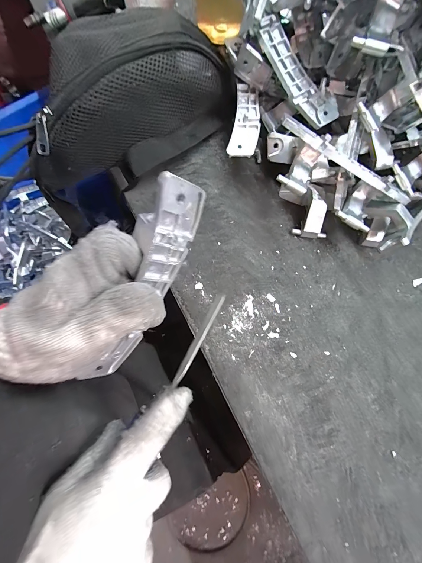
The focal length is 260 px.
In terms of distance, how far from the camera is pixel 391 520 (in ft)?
0.824

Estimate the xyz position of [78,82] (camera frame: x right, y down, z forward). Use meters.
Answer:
(-0.125, -0.188, 0.243)

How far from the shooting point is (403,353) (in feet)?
0.930

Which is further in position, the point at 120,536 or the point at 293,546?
the point at 293,546

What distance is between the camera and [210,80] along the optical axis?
30.2 centimetres

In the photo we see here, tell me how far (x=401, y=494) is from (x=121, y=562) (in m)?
0.262

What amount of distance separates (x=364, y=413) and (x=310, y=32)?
0.400 m

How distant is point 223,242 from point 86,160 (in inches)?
7.36

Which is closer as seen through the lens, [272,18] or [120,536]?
[120,536]

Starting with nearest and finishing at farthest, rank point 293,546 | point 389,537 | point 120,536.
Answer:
point 120,536, point 389,537, point 293,546

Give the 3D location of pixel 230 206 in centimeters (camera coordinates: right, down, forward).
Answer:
(2.4, -9.2, 31.6)

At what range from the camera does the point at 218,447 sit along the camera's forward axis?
40.9cm

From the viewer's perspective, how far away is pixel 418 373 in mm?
280

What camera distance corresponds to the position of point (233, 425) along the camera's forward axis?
1.378ft

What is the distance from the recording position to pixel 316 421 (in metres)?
0.267

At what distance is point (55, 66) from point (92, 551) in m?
0.401

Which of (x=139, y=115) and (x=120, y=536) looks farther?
(x=139, y=115)

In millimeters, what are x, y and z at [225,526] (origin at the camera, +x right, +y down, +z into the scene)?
(50, 859, 901)

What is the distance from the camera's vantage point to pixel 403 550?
0.809 ft

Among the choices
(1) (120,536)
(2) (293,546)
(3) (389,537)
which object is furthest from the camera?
(2) (293,546)

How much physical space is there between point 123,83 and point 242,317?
0.265 m

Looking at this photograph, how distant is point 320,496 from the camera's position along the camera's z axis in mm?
253

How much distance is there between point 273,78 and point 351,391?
13.70 inches
